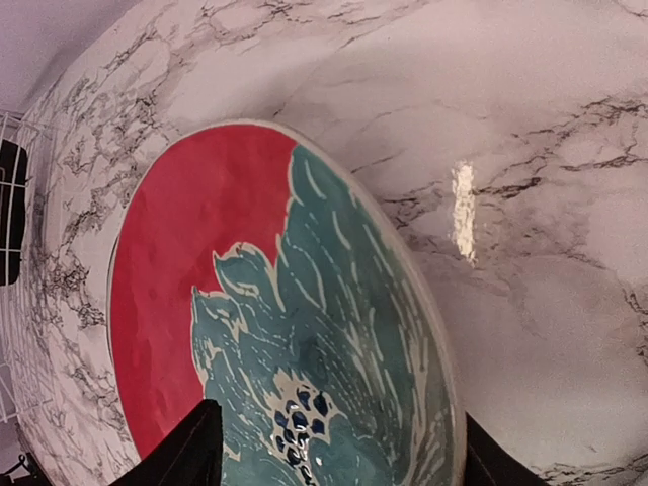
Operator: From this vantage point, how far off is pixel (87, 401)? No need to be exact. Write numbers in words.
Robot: two hundred eighty millimetres
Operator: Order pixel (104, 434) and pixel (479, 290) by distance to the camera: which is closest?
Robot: pixel (479, 290)
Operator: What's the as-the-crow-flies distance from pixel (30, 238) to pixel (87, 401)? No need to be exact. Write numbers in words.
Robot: two hundred seventy-two millimetres
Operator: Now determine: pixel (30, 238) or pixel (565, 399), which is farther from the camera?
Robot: pixel (30, 238)
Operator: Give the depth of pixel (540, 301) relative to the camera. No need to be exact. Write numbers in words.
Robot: one hundred eight millimetres
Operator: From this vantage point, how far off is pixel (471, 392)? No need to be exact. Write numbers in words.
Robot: one hundred eighteen millimetres
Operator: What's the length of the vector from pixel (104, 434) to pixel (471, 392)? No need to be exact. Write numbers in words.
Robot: three hundred thirty millimetres
